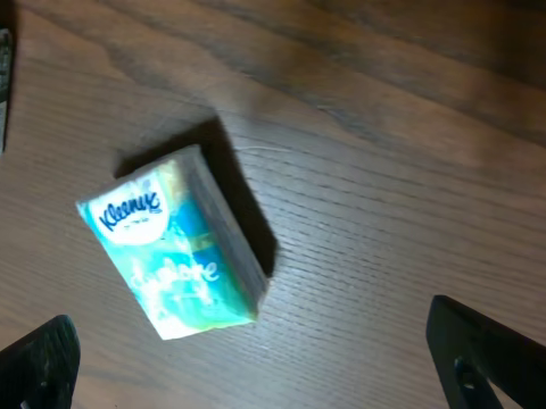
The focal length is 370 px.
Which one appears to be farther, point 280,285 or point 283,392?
point 283,392

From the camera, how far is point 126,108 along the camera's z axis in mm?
149

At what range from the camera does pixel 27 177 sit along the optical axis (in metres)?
0.175

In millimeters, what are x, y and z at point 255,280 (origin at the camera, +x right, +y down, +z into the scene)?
(-8, 32, 156)

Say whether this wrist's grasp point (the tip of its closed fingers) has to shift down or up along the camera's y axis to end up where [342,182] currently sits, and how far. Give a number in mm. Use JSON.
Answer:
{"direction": "up", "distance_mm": 43}

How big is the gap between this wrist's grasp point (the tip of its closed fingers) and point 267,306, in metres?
0.086

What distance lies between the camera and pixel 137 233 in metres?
0.137

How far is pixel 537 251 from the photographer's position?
14.3cm

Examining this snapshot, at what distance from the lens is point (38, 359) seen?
0.246ft

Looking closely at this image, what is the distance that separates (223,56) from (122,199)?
0.065 metres

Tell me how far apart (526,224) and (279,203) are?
0.090 m

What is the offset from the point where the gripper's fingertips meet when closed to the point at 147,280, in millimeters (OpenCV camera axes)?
(-43, -3, 53)

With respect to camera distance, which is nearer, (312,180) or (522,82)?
(522,82)

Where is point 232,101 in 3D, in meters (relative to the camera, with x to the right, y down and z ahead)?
(-0.016, -0.039, 0.141)

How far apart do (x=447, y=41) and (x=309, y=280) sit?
0.345ft

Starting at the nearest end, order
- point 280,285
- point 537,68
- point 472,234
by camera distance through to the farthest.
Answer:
point 537,68, point 472,234, point 280,285

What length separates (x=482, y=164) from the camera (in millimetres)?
134

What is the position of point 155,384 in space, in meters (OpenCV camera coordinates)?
(-0.073, 0.112, 0.223)

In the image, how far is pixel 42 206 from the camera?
0.180 metres

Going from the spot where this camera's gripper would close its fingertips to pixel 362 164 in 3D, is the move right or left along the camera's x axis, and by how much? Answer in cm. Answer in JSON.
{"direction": "right", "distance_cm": 4.2}

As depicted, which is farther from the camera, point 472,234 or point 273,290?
point 273,290

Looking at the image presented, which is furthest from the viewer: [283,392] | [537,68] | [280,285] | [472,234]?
[283,392]

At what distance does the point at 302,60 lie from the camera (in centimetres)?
13.0

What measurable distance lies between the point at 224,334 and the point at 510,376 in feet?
0.473

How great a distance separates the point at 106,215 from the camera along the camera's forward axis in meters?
0.138

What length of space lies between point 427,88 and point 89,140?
5.43 inches
